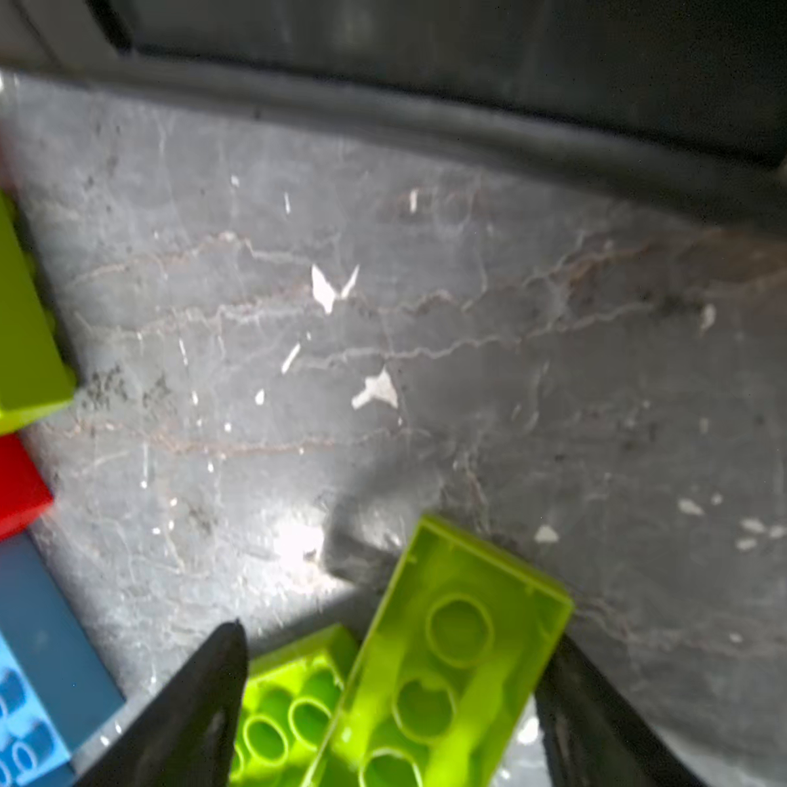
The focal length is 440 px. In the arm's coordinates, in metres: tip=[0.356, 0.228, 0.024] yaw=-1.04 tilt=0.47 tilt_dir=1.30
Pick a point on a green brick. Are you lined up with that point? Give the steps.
Green brick: pixel (297, 679)
Spot straight below the gripper: (387, 644)
Offset right in the image ≈ -0.024 m
Offset up in the image ≈ -0.015 m
Image right, in the arm's axes = (cos(yaw), sin(yaw)) = (cos(-1.04), sin(-1.04)) = (0.506, -0.862)
Image up, in the arm's axes = (-sin(yaw), cos(yaw)) = (0.862, 0.506)
Move = offset right × image right + offset up × image up = -0.024 × (0.506, -0.862) + (-0.015) × (0.862, 0.506) = (-0.025, 0.013) m
New position = tip + move = (0.356, 0.228) + (-0.025, 0.013) = (0.331, 0.241) m
Length of the move = √((-0.025)² + 0.013²) = 0.028 m
Lined up (within 0.02 m)? 0.028 ≥ 0.02, so no
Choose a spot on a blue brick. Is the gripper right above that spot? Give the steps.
Blue brick: pixel (26, 667)
Spot straight below the gripper: (387, 644)
Offset right in the image ≈ -0.111 m
Offset up in the image ≈ -0.029 m
Image right, in the arm's axes = (cos(yaw), sin(yaw)) = (cos(-1.04), sin(-1.04)) = (0.506, -0.862)
Image up, in the arm's axes = (-sin(yaw), cos(yaw)) = (0.862, 0.506)
Move = offset right × image right + offset up × image up = -0.111 × (0.506, -0.862) + (-0.029) × (0.862, 0.506) = (-0.081, 0.081) m
New position = tip + move = (0.356, 0.228) + (-0.081, 0.081) = (0.275, 0.309) m
Length of the move = √((-0.081)² + 0.081²) = 0.115 m
Lined up (within 0.02 m)? 0.115 ≥ 0.02, so no
